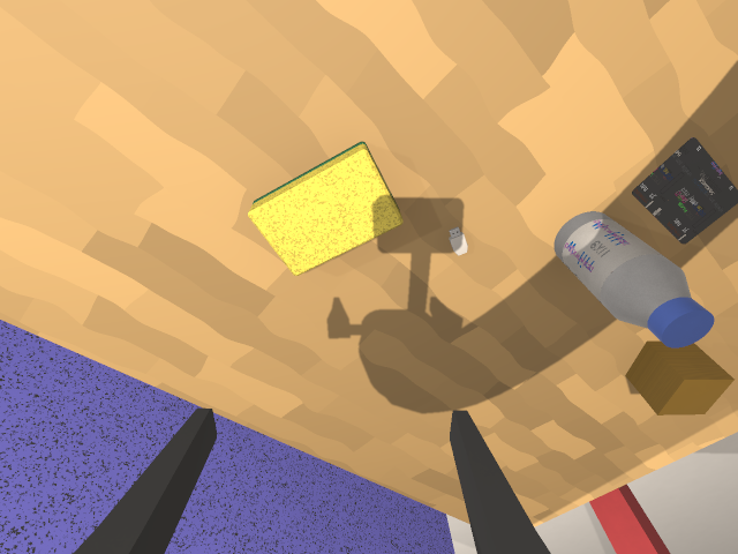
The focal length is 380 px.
Give me the range from the camera to the plug at (458, 241). In m, please.
0.315
I'm trying to figure out if the card at (687, 192) or the cube at (677, 379) is closer to the camera. Which?
card
From this vantage point, how far off is the bottle at (632, 278)? In m, please.
0.249
For this image, determine the depth of the spot at pixel (128, 418). In m, please.
0.469
What distance is the sponge at (326, 210) from the camera at? In m, please.
0.271
Find the depth of the spot at pixel (344, 287). In m, please.
0.339
0.5 meters: is the spot at pixel (596, 12) farther than that from the camera?
no
Tell which is farther away: the spot at pixel (541, 417) or the spot at pixel (563, 516).
spot at pixel (563, 516)
